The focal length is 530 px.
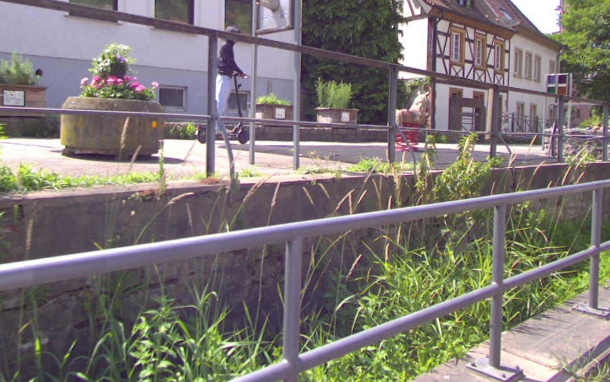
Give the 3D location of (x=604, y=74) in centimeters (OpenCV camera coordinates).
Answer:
(2142, -819, 4088)

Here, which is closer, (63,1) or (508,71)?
(63,1)

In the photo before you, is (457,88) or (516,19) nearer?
(457,88)

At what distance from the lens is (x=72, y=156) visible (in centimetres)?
464

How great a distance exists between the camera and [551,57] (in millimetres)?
34906

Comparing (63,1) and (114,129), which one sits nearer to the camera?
(63,1)

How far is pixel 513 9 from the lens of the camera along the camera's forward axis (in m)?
33.8

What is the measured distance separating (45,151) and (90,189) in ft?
8.44

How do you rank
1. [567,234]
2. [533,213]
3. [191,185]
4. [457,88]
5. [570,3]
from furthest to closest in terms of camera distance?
1. [570,3]
2. [457,88]
3. [567,234]
4. [533,213]
5. [191,185]

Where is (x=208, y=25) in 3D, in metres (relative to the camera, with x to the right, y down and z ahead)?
(-0.62, -1.02, 3.30)

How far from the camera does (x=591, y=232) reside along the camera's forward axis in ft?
24.8

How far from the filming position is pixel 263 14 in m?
4.88

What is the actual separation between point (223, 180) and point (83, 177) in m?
0.88

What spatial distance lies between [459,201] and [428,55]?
19782mm

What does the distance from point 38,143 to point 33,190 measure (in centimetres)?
349

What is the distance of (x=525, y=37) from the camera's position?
3043 centimetres

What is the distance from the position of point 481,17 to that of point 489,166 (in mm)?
21871

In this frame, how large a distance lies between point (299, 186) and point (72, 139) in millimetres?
2251

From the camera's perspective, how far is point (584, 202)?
811 centimetres

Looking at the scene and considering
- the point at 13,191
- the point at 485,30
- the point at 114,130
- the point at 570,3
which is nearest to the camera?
the point at 13,191

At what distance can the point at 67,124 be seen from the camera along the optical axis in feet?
15.3

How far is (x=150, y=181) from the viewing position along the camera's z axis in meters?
3.15

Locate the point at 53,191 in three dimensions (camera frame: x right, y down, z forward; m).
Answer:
(-1.30, 0.01, 2.61)
